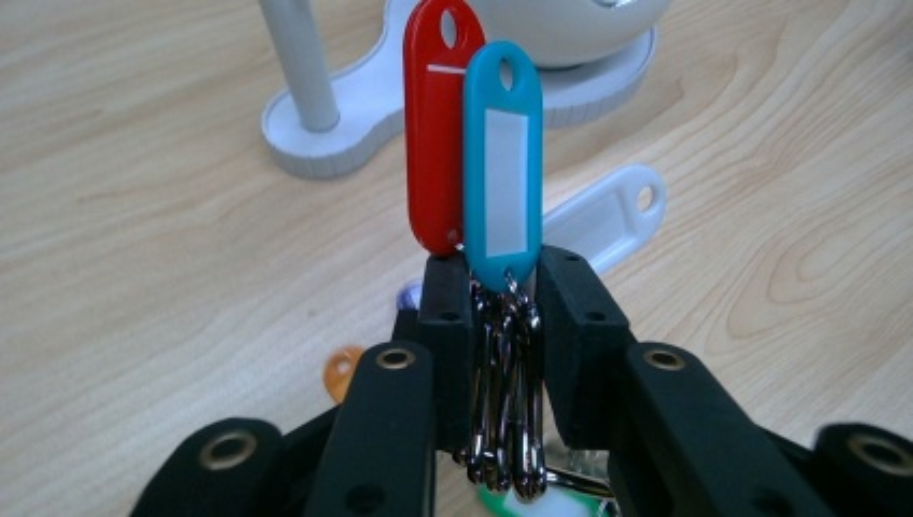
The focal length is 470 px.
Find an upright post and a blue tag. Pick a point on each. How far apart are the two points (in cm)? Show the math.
Upright post: pixel (300, 65), depth ≈ 20.5 cm
Blue tag: pixel (502, 162), depth ≈ 9.6 cm
Offset across the image ≈ 10.2 cm
Depth offset = 20.5 - 9.6 = 10.9 cm
Total distance = √(offset across the image² + depth offset²) = √(10.2² + 10.9²) = 14.9 cm
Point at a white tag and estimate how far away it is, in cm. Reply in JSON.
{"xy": [610, 216], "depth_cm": 12.5}
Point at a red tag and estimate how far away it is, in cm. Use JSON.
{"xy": [436, 130], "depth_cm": 9.6}
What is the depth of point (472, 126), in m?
0.092
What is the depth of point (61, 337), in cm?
19.2
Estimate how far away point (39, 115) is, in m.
0.251
